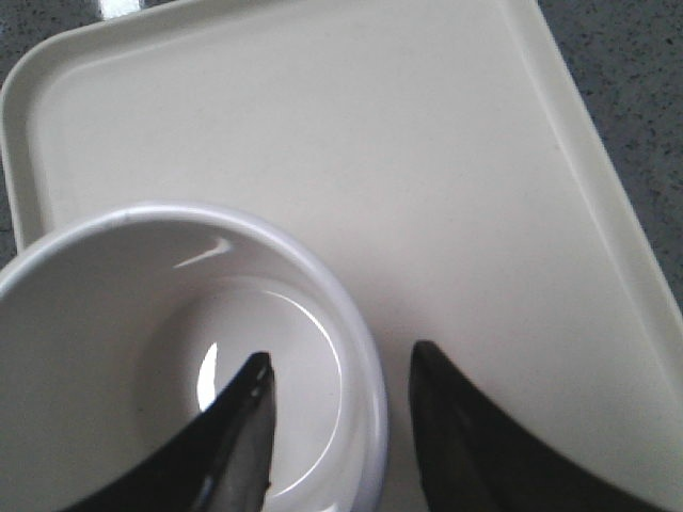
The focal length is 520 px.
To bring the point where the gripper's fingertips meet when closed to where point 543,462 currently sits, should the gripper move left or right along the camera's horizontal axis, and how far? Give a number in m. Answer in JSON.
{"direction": "right", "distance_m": 0.024}

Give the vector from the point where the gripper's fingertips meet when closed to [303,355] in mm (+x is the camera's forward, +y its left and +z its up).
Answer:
(80, 16, -10)

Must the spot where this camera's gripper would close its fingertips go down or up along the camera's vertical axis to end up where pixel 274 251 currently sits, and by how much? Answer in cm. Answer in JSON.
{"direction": "up", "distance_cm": 3.0}

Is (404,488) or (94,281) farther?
(404,488)

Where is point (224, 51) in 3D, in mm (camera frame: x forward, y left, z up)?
(225, 48, 82)

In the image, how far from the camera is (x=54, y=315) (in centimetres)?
13.5

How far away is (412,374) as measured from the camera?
0.366ft

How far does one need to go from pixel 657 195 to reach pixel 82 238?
0.20 metres

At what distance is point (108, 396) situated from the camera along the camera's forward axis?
164 millimetres

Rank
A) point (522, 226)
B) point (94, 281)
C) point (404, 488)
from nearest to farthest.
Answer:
point (94, 281)
point (404, 488)
point (522, 226)

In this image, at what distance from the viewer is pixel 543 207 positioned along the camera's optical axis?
20.7cm

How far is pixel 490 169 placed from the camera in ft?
0.69

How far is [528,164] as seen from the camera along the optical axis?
211 mm

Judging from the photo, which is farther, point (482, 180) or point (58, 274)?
point (482, 180)

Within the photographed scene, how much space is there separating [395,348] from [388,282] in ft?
0.08

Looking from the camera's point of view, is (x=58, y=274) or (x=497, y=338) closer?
(x=58, y=274)

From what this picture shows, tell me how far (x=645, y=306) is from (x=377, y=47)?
0.15 m

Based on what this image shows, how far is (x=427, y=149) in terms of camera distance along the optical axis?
21.4 centimetres

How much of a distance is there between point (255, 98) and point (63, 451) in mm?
145

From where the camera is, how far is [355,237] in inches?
8.12

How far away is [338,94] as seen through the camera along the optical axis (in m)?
0.22

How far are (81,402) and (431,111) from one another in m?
0.16

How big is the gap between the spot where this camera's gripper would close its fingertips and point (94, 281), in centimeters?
7.4

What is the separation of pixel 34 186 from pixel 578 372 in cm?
21.9

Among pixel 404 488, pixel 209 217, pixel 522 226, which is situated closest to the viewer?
pixel 209 217

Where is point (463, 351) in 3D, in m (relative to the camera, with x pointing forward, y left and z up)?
(0.196, -0.047, -0.040)

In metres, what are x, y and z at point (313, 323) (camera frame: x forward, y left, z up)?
(0.198, 0.009, -0.030)
